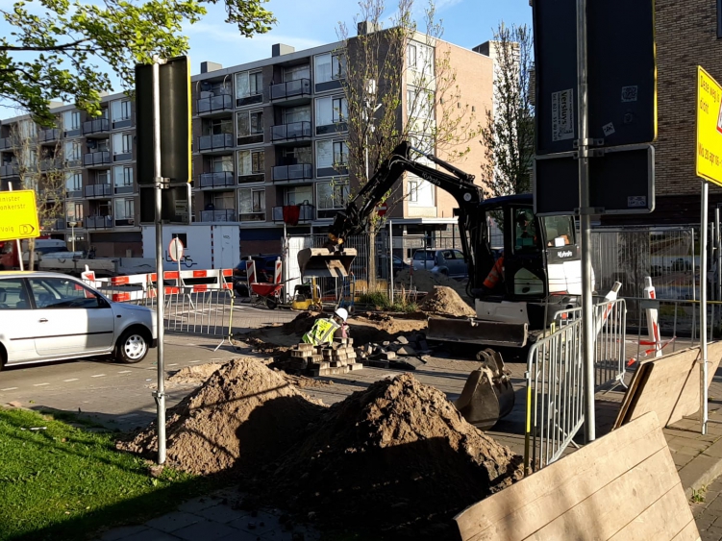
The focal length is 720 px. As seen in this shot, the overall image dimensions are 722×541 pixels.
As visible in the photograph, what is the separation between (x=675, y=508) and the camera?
4165 mm

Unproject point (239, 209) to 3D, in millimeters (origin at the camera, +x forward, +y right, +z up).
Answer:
(55699, -9437, 4714)

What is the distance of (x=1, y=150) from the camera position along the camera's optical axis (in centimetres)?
7413

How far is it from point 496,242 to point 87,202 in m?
59.6

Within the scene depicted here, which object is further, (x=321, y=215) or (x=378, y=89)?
(x=321, y=215)

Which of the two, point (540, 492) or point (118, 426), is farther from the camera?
point (118, 426)

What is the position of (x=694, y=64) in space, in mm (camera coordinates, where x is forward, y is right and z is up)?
(21679, 9947, 6139)

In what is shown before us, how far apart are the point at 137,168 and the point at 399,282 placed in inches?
703

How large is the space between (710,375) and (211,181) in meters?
52.1

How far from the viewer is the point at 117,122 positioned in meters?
63.3

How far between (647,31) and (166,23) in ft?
18.1

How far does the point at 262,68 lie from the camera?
2093 inches

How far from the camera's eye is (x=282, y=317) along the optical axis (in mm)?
20078

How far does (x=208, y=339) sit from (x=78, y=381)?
5086mm

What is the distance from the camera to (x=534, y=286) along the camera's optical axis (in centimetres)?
1273

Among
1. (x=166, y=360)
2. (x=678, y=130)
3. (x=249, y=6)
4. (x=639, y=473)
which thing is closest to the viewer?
(x=639, y=473)

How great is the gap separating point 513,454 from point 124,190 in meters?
63.0

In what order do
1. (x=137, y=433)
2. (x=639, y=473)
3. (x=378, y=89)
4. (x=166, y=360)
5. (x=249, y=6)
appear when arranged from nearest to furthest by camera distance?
(x=639, y=473), (x=137, y=433), (x=249, y=6), (x=166, y=360), (x=378, y=89)

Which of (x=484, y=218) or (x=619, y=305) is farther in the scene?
(x=484, y=218)

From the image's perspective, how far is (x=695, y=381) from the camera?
289 inches

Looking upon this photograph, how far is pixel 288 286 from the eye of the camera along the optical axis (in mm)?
23950

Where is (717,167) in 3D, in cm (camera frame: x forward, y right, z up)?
(737, 361, 104)

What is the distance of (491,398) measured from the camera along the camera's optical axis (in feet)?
23.1
